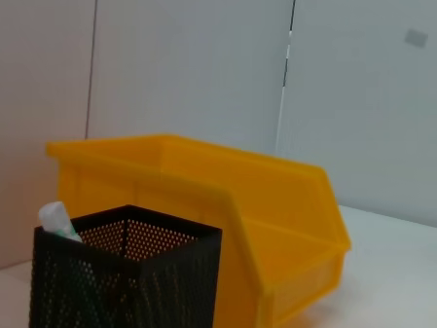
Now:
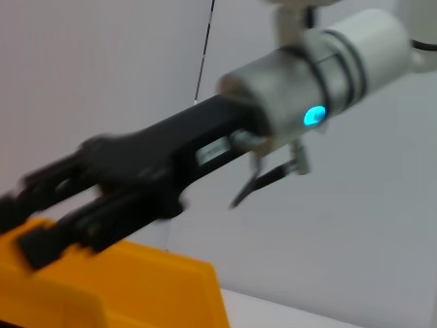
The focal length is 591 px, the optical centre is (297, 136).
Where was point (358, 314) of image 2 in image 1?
out of view
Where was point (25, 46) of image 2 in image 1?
out of view
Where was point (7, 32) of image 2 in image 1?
out of view
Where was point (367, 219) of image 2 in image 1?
out of view
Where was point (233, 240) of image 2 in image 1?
[337, 157]
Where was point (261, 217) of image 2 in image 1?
[364, 134]
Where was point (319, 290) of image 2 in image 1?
[425, 202]
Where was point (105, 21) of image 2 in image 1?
out of view
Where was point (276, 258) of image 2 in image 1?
[381, 172]
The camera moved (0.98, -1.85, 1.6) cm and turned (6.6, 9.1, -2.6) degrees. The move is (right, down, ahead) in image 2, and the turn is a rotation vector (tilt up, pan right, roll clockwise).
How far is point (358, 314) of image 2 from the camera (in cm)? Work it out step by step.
Same point in image 1: out of view, so can't triangulate
Depth by eye ≈ 82.6 cm
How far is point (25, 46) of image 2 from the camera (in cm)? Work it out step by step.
Same point in image 1: out of view, so can't triangulate
Depth by eye ≈ 56.7 cm
